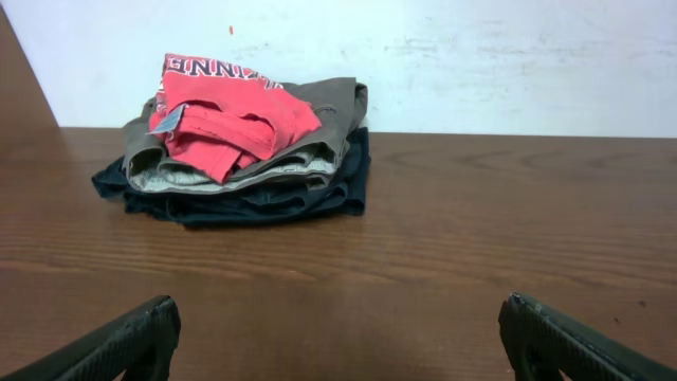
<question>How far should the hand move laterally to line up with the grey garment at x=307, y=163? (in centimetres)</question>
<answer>Looks like 3.3cm left.</answer>
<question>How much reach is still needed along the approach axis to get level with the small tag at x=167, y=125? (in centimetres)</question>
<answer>Looks like 23.7cm.</answer>
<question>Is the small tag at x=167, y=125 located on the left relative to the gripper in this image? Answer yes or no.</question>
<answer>yes</answer>
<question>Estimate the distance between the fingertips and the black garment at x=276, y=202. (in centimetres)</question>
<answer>The black garment at x=276, y=202 is 26.6cm away.</answer>
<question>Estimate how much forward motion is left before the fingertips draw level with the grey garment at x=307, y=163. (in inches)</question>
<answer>Estimated 9.8in.</answer>
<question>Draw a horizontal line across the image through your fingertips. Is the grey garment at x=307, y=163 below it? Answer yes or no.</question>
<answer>No.</answer>
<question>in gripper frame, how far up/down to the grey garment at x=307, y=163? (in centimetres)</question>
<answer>Go 5.4cm down.</answer>
